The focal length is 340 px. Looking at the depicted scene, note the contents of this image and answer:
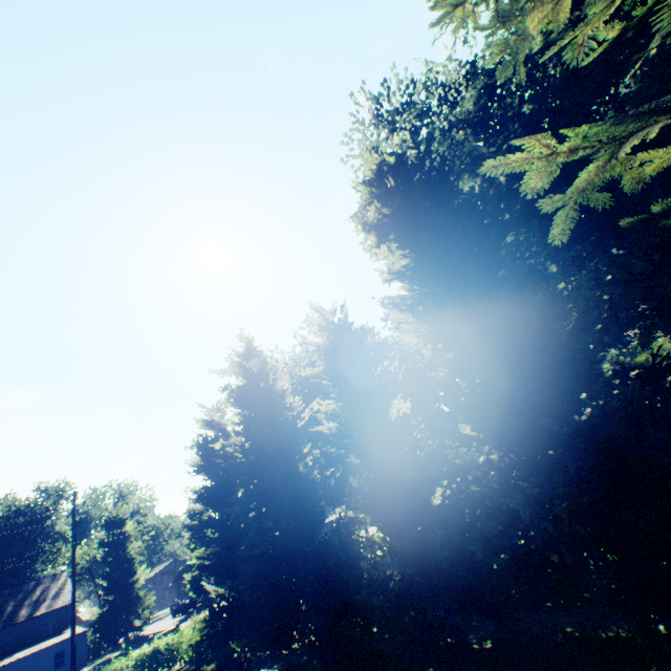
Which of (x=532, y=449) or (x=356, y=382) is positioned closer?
(x=532, y=449)

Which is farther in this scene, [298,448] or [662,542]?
[298,448]

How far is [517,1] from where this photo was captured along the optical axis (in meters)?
4.96

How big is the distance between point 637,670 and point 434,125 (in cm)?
2271

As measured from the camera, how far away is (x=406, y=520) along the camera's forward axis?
10.7 m

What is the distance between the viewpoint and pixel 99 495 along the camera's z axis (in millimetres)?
79875

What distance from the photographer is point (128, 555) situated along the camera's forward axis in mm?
42156

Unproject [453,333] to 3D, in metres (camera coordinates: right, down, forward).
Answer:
(3.18, -0.04, 9.05)

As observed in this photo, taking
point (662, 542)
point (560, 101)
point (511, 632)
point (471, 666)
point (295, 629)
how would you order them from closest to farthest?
point (662, 542) → point (471, 666) → point (511, 632) → point (295, 629) → point (560, 101)

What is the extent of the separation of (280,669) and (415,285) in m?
16.4

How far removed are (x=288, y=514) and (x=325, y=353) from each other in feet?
20.2

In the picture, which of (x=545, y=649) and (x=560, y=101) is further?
(x=560, y=101)

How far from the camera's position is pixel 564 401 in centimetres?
823

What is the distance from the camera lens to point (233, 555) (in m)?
14.8

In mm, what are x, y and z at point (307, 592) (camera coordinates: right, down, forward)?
(-1067, 9884, 12883)

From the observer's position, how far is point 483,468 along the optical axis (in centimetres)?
960

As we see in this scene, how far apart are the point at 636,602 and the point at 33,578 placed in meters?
74.9

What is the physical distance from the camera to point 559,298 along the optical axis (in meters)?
8.24

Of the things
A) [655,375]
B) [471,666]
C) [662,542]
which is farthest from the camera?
[471,666]

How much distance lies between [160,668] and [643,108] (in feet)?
106

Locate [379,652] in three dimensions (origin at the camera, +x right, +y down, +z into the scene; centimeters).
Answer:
(150, 1096, 1159)

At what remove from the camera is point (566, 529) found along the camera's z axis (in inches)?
268

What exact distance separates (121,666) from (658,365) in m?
29.0
